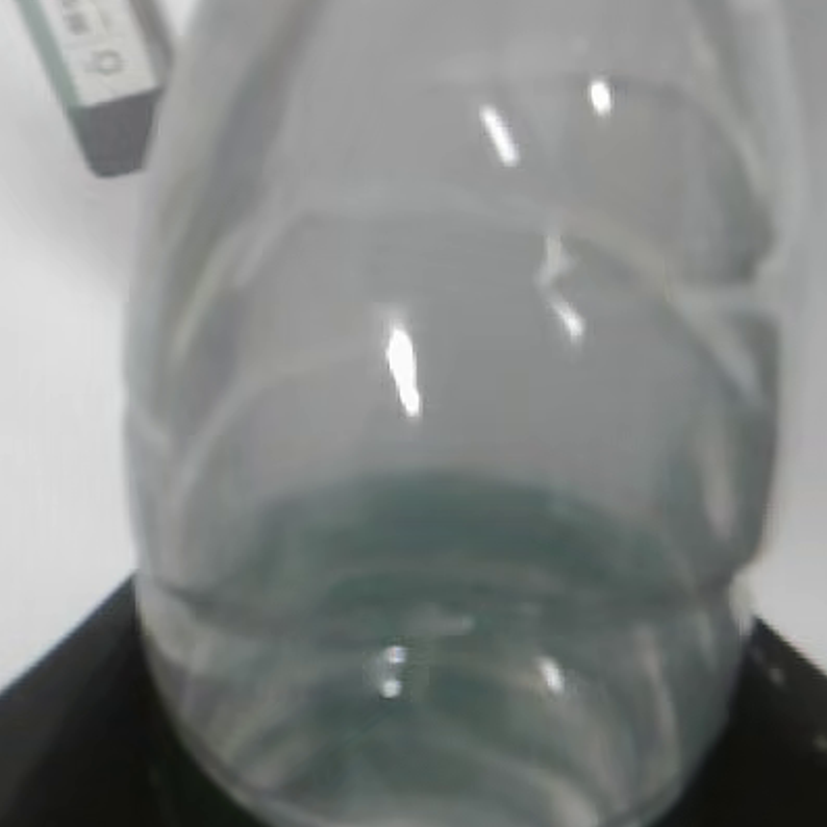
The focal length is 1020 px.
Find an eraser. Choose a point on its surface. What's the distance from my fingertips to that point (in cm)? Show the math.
Where the fingertips would meet: pixel (424, 644), depth ≈ 12.0 cm
Eraser: pixel (84, 26), depth ≈ 16.1 cm
Ahead = object depth - fingertip depth = 16.1 - 12.0 = 4.1 cm
Right of the fingertips ≈ -5.2 cm
Down from the fingertips ≈ -8.6 cm
Total distance = √(ahead² + right² + down²) = √(4.1² + (-5.2)² + (-8.6)²) = 10.9 cm
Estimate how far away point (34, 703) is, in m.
0.086
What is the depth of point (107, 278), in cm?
17.3
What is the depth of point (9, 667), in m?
0.217
